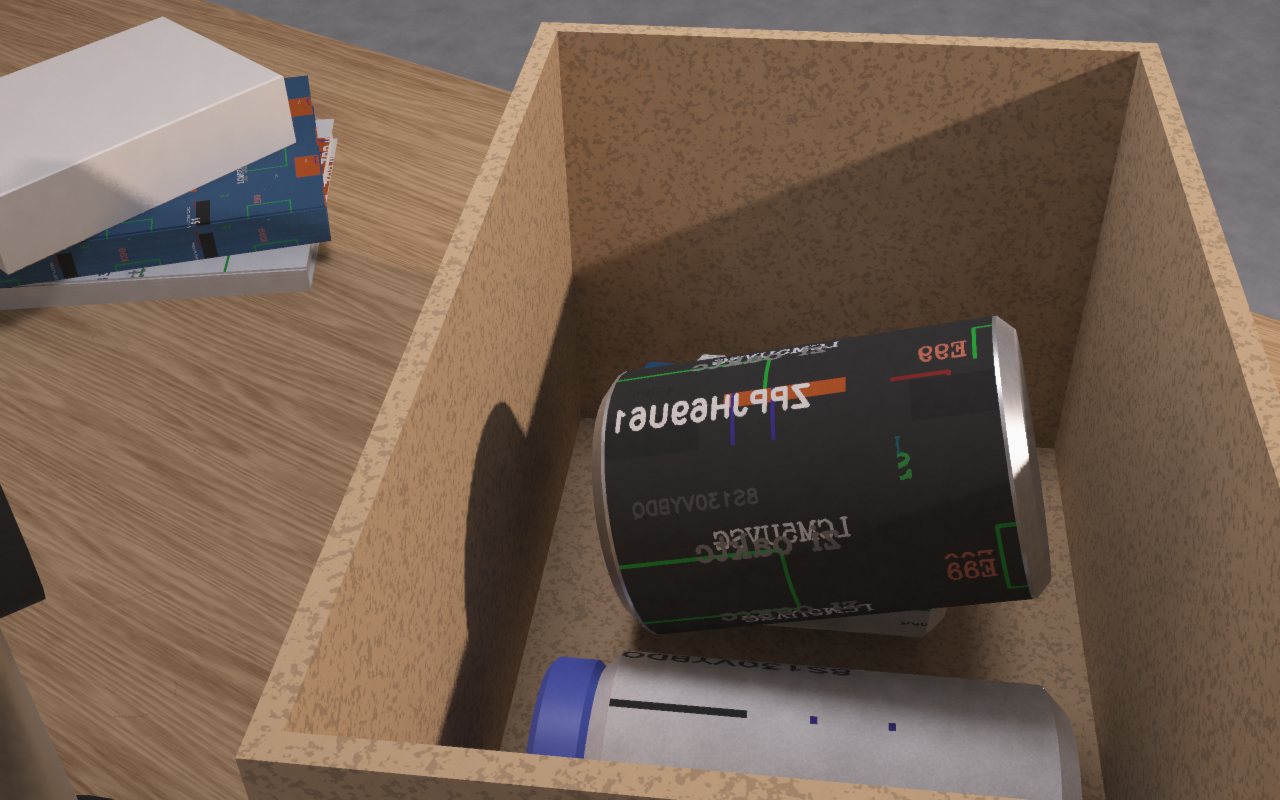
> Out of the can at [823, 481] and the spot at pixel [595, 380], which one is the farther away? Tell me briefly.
My answer is the spot at pixel [595, 380].
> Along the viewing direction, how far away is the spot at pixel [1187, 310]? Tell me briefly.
It's 37.6 cm away.
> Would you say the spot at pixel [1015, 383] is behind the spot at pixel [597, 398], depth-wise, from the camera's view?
No.
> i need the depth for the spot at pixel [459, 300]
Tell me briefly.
Somewhere near 36.3 cm.
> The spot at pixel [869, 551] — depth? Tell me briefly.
It's 35.2 cm away.
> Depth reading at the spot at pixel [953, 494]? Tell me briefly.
Approximately 34.2 cm.
